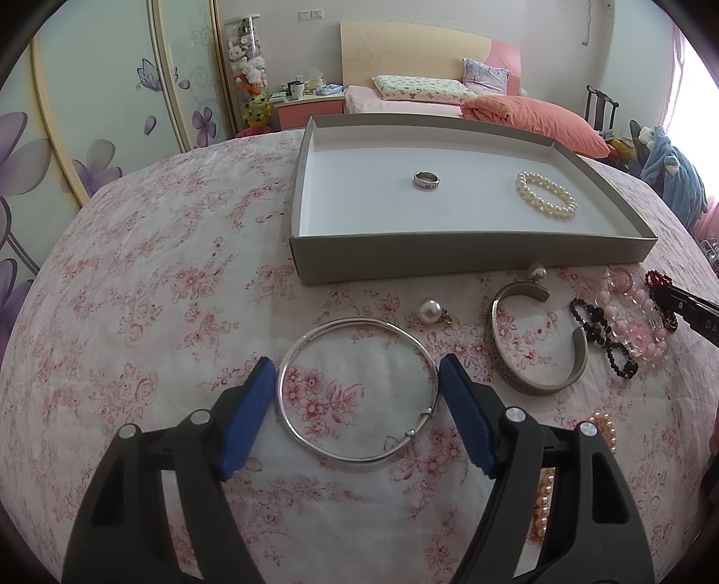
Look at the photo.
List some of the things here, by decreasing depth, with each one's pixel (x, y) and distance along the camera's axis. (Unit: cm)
1. coral pink pillow: [552, 121]; 84.5 cm
2. silver ring: [424, 179]; 21.9 cm
3. white shallow box: [375, 196]; 20.6 cm
4. white pearl bracelet: [531, 198]; 20.6 cm
5. pearl earring: [536, 272]; 14.8 cm
6. pearl earring: [429, 311]; 13.3 cm
7. silver cuff bracelet: [512, 377]; 11.3 cm

